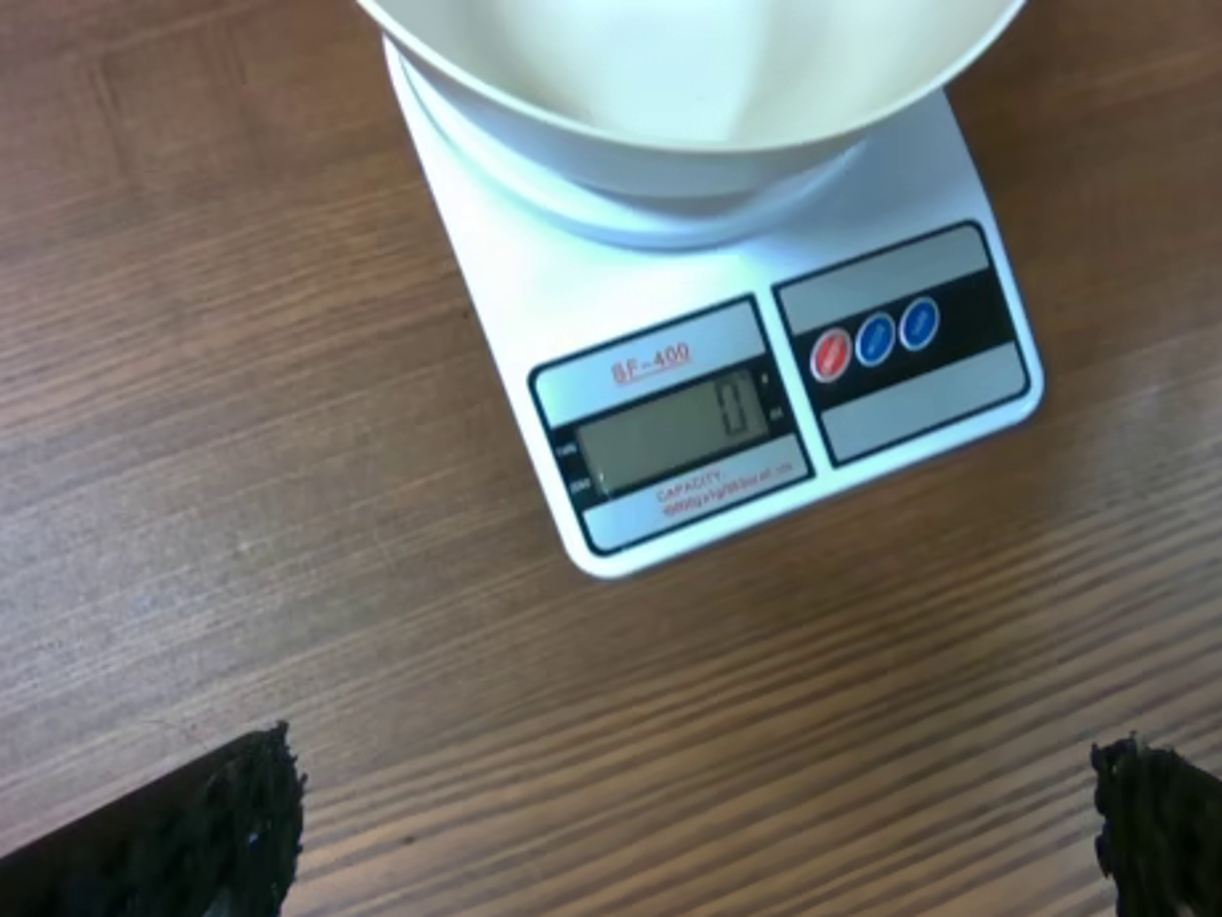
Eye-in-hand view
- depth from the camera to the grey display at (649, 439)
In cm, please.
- roughly 24 centimeters
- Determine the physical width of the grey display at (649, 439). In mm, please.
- roughly 19 millimeters
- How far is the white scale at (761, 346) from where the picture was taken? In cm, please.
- roughly 24 centimeters
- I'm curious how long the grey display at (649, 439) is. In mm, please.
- roughly 51 millimeters
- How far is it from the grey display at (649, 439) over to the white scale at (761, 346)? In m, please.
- roughly 0.04 meters
